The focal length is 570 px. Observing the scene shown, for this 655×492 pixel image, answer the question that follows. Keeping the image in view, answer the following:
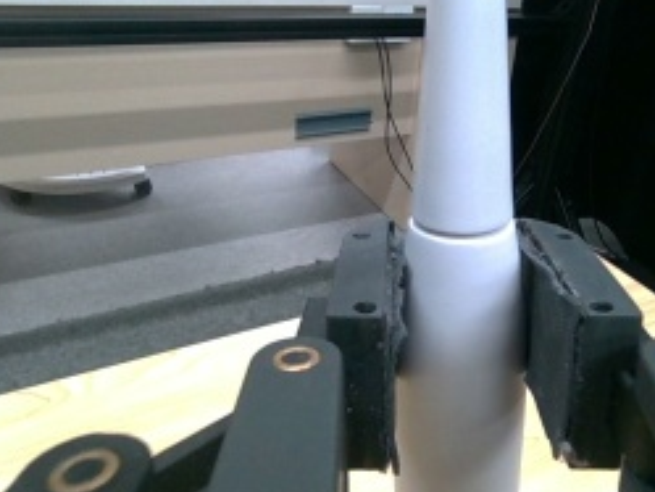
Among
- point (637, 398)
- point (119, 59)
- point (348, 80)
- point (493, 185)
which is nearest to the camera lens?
point (637, 398)

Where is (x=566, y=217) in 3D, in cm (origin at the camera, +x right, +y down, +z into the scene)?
(58.4, -7.0, 132.8)

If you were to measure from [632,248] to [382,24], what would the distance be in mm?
736

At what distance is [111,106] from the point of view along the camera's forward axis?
1.190 meters

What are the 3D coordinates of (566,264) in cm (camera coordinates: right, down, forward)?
(3.8, 0.3, 8.6)

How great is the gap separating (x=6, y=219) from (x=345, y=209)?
902 mm

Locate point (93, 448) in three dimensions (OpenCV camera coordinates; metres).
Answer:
(-0.025, 0.022, 0.064)

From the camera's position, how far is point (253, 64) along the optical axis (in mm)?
1254

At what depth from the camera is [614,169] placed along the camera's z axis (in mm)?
1210

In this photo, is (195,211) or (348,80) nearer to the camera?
(348,80)

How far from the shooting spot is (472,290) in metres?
0.090

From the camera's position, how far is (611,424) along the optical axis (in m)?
0.076

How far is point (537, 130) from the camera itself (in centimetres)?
125.6

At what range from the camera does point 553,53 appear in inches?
46.67

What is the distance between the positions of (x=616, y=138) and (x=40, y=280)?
133.7cm

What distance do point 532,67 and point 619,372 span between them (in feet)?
4.153

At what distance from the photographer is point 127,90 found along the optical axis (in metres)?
1.186

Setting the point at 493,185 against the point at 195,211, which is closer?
the point at 493,185

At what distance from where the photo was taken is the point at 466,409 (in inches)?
3.74

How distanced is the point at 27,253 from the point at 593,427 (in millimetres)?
1579

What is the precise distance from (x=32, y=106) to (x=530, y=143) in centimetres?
103.6

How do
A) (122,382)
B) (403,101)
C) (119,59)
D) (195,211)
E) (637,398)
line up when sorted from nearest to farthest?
(637,398) → (122,382) → (119,59) → (403,101) → (195,211)

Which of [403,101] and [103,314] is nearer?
[103,314]
